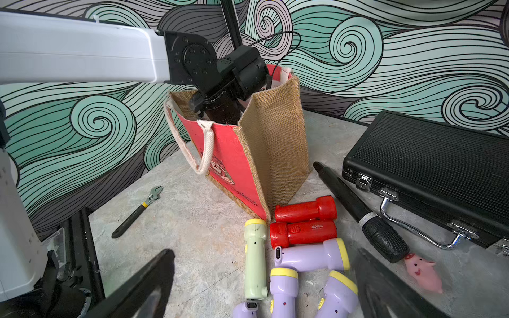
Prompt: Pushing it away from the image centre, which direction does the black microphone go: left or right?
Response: right

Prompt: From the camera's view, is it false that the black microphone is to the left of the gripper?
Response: yes

